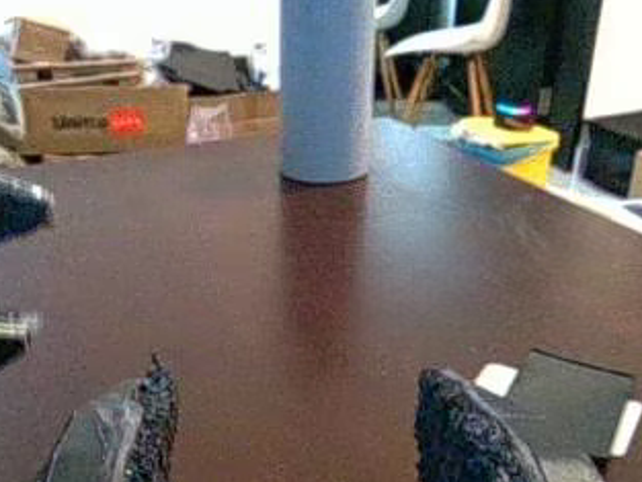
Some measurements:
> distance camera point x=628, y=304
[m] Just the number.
0.546
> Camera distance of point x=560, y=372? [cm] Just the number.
46.0
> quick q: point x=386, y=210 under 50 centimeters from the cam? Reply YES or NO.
NO
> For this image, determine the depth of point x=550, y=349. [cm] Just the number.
48.9
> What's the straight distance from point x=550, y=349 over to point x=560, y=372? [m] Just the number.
0.030
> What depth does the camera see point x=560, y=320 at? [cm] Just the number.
52.3
